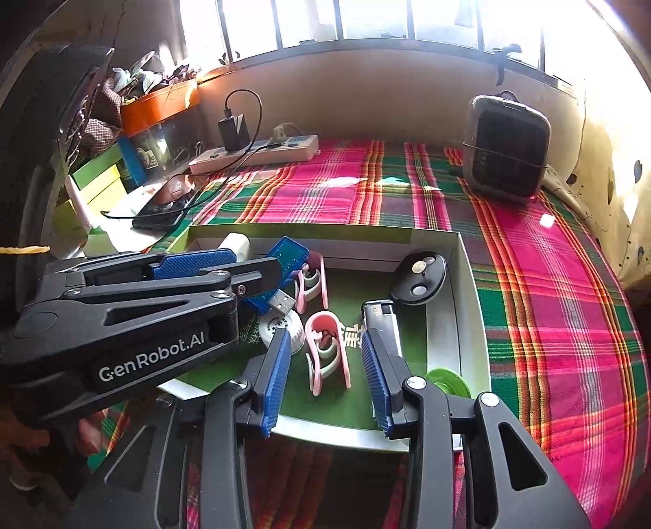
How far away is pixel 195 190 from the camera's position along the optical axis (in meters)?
0.34

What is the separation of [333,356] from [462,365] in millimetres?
82

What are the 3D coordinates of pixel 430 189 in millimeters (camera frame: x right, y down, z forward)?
(134, -106, 284)

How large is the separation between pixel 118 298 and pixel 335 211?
231 mm

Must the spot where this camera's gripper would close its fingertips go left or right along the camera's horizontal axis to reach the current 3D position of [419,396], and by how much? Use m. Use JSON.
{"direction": "right", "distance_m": 0.030}

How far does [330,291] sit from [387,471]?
13.0 centimetres

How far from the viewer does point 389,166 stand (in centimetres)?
34.2

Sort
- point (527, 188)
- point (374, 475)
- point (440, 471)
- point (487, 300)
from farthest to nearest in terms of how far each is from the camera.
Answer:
1. point (527, 188)
2. point (487, 300)
3. point (374, 475)
4. point (440, 471)

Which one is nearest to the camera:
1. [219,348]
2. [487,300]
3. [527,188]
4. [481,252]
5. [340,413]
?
[219,348]

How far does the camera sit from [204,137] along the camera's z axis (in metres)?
0.57

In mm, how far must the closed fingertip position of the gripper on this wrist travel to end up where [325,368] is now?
17

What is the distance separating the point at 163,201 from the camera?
30.9cm

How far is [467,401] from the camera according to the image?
0.226 feet

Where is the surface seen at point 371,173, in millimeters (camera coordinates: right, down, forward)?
(67, -141, 329)

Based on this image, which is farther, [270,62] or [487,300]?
[270,62]

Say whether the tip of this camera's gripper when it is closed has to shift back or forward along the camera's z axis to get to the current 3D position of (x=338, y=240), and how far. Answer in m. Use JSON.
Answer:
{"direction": "forward", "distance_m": 0.063}

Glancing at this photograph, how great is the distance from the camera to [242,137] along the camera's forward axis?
40.5 centimetres

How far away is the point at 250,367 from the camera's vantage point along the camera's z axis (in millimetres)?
88

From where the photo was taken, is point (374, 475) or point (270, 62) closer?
point (374, 475)

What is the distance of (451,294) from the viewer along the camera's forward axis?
0.557ft

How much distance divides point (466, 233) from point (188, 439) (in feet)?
0.87

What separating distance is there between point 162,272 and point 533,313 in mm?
263

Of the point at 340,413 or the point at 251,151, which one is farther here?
the point at 251,151

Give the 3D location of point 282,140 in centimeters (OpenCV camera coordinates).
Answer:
(-7.3, -23.9, 40.1)

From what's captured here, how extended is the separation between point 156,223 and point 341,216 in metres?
0.24

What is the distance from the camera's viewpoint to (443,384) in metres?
0.10

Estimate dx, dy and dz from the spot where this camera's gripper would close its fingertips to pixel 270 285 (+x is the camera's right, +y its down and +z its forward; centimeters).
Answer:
(-3.0, -3.0, 0.6)
